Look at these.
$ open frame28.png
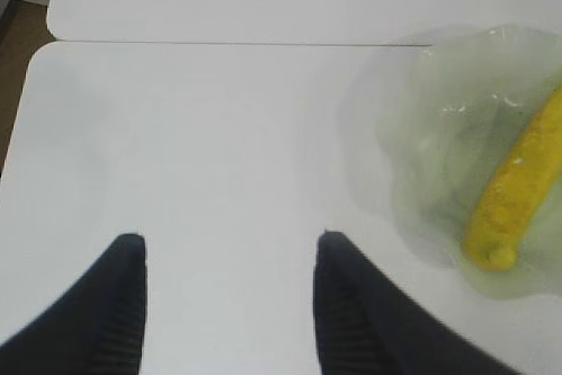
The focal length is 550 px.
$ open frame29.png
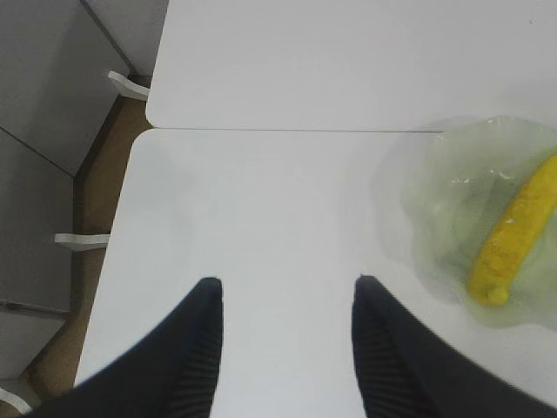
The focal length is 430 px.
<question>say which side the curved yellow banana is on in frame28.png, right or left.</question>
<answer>right</answer>
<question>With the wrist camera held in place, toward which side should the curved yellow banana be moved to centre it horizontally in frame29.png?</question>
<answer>left</answer>
